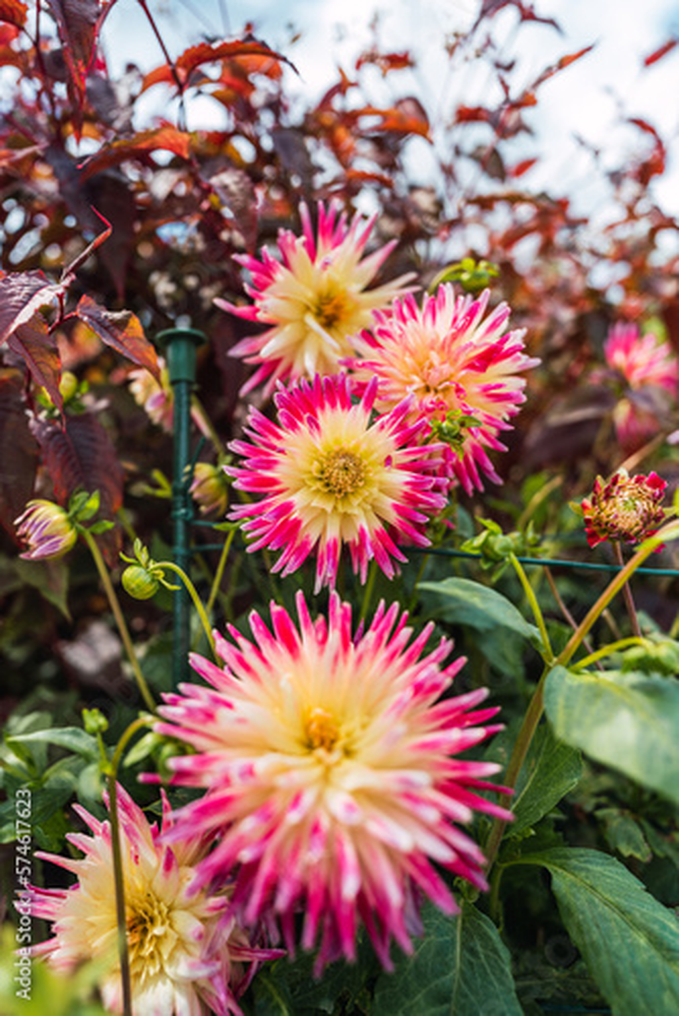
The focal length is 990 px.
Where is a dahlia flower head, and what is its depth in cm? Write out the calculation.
Pixel: (334, 777)
Endpoints: (277, 606), (387, 968)
Size in the image = √((387 − 277)² + (968 − 606)²) = 378 px
Physical size ≈ 12.9 cm
Depth = focal length × physical size ÷ size in the image = 990 × 12.9 ÷ 378 = 33.8 cm
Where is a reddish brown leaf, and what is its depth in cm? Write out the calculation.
Pixel: (220, 53)
Endpoints: (147, 74), (281, 53)
Size in the image = √((281 − 147)² + (74 − 53)²) = 136 px
Physical size ≈ 7.4 cm
Depth = focal length × physical size ÷ size in the image = 990 × 7.4 ÷ 136 = 53.9 cm
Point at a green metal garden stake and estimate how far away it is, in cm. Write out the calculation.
Pixel: (181, 482)
Endpoints: (173, 685), (181, 328)
Size in the image = √((181 − 173)² + (685 − 328)²) = 357 px
Physical size ≈ 18.4 cm
Depth = focal length × physical size ÷ size in the image = 990 × 18.4 ÷ 357 = 51.0 cm
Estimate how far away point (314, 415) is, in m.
0.419
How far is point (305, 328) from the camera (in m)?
0.486
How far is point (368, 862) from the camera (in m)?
0.326
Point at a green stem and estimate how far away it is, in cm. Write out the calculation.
Pixel: (517, 763)
Endpoints: (488, 870), (549, 665)
Size in the image = √((549 − 488)² + (870 − 665)²) = 214 px
Physical size ≈ 8.8 cm
Depth = focal length × physical size ÷ size in the image = 990 × 8.8 ÷ 214 = 40.7 cm
